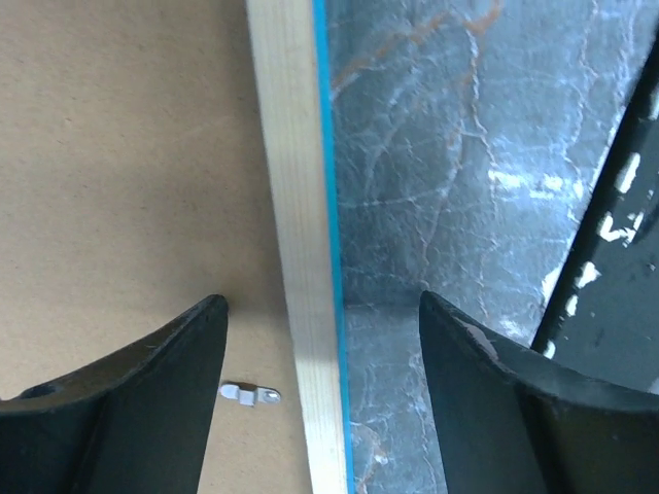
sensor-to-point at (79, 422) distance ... 62 mm.
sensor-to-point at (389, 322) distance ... 160 mm.
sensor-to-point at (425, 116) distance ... 124 mm.
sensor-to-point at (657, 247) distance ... 134 mm.
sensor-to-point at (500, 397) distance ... 79 mm.
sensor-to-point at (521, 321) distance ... 153 mm.
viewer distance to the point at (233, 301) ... 149 mm.
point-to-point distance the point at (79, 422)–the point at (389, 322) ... 113 mm.
